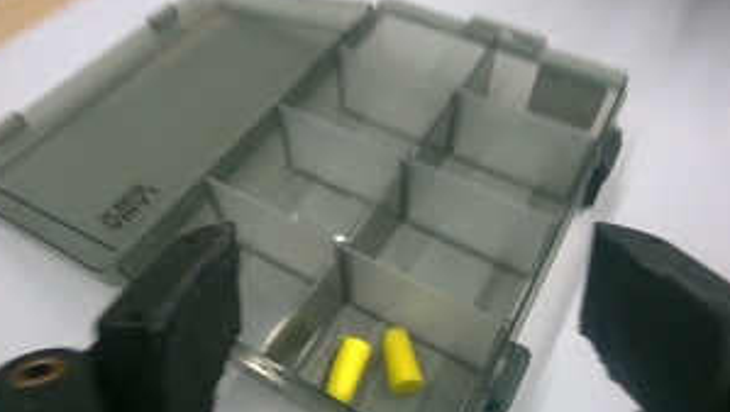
Operator: 400mm — is the organizer box at <423, 193> closer than that to the camera?
Robot: Yes.
